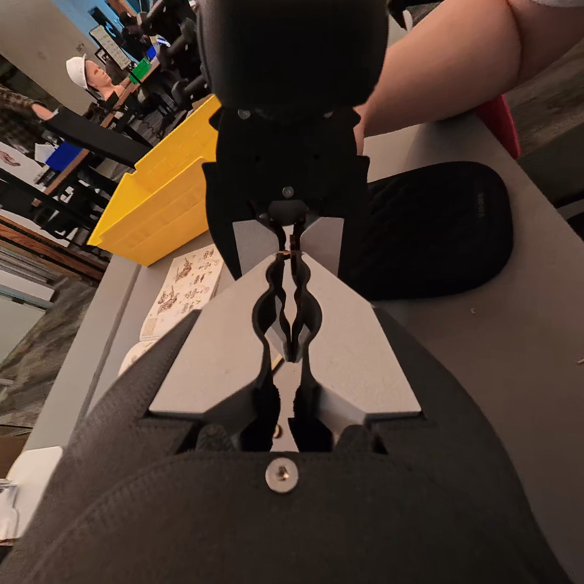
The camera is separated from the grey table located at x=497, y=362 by 6.8 in.
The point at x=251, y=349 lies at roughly 3.2 in from the camera.
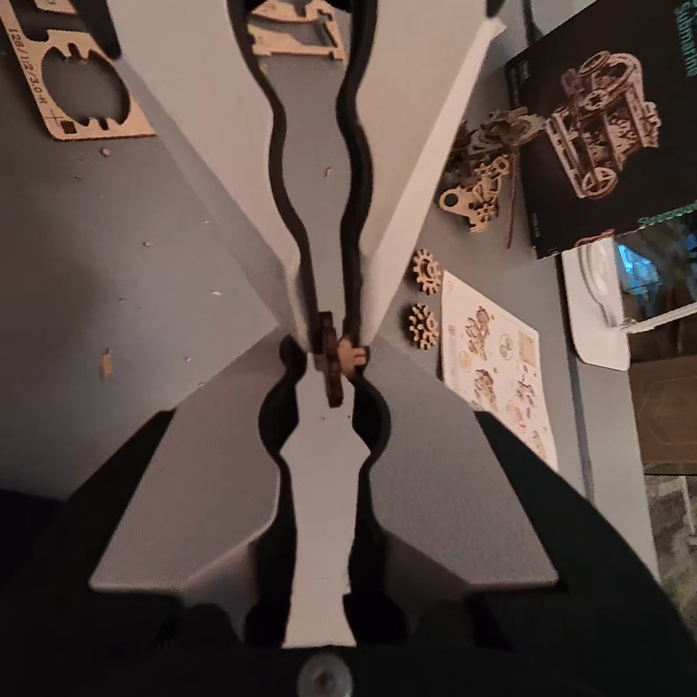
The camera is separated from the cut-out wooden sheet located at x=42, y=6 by 6.3 in.
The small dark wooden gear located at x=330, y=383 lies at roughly 4.1 in from the camera.
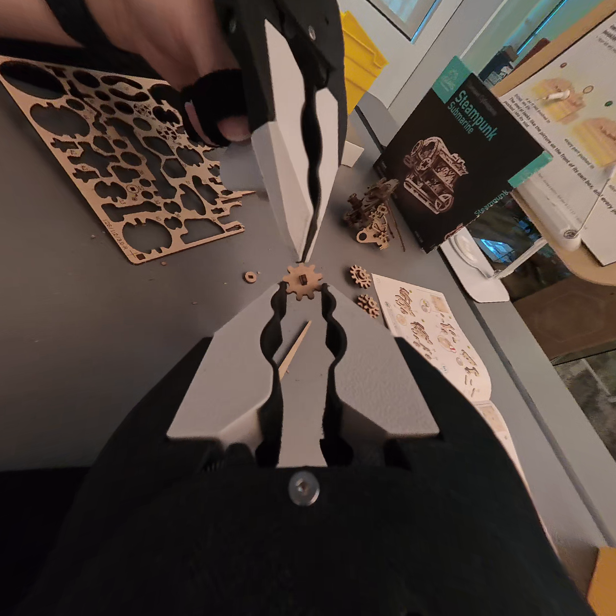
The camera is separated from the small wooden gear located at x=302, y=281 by 5.6 in.
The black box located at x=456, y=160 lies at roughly 14.0 in from the camera.
